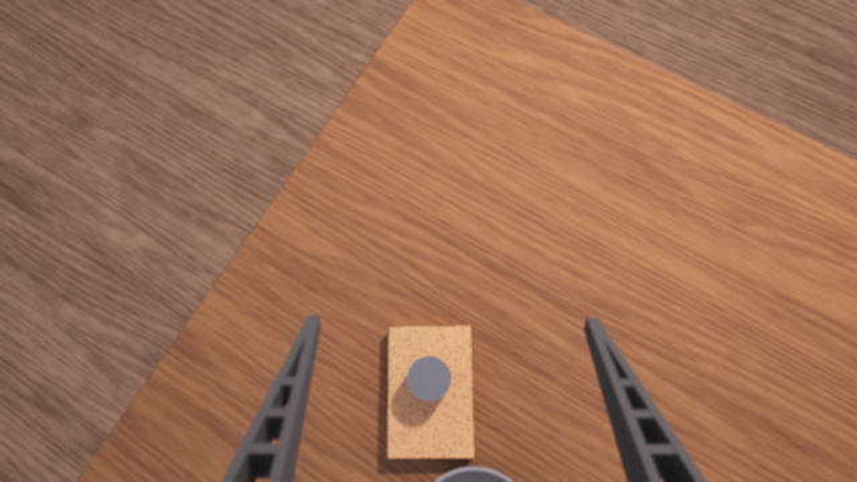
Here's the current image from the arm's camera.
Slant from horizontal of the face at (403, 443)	0°
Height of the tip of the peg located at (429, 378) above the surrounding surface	2 centimeters
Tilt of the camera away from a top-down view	15°
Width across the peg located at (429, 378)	3 centimeters
